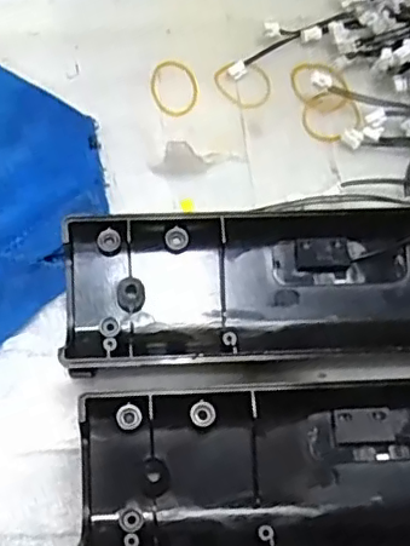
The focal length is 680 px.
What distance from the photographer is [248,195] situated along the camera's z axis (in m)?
0.339

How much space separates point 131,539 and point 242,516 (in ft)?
0.155

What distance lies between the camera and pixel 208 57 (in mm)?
368

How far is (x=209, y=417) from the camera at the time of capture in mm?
273

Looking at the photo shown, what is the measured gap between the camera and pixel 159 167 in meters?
0.337

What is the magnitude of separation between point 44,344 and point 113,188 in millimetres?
85

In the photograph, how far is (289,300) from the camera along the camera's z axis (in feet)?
1.008

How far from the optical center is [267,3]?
39.1 cm

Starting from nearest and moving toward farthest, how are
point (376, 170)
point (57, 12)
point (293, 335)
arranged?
point (293, 335)
point (376, 170)
point (57, 12)

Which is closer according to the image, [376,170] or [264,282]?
[264,282]

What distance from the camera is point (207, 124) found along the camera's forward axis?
0.352m

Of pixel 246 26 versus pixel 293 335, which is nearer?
pixel 293 335

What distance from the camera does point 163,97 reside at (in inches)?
14.02

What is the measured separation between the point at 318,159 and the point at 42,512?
21.3 centimetres

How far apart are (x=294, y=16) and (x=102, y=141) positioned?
138 mm

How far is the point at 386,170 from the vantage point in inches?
13.36

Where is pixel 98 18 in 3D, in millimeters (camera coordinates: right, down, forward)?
(-59, -141, 376)

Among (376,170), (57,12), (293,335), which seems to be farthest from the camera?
(57,12)

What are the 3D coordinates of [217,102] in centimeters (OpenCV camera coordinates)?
(0.6, -8.9, 35.8)

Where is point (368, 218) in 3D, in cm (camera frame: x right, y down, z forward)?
(7.4, -2.5, 31.2)

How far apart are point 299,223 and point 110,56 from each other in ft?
0.473

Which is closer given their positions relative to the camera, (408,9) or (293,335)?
(293,335)

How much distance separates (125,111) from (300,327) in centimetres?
14.2
